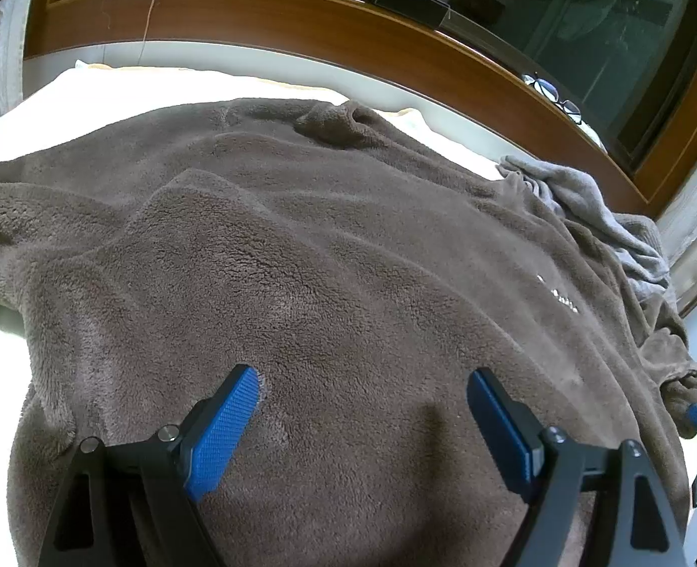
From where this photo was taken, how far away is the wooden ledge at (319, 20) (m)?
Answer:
0.292
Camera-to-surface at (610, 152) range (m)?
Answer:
0.502
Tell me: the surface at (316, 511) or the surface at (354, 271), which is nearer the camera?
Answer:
surface at (316, 511)
